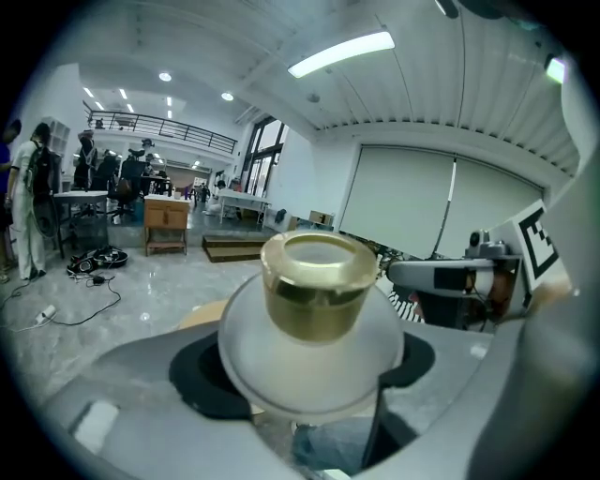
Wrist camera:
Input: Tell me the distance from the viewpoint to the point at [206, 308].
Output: about 51.1 centimeters
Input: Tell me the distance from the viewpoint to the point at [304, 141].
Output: about 292.2 centimeters
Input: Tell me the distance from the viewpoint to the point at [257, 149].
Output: about 478.4 centimeters
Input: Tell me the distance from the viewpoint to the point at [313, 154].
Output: about 277.8 centimeters
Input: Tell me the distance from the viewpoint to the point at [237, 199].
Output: about 281.8 centimeters
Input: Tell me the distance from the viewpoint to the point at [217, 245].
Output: about 193.1 centimeters
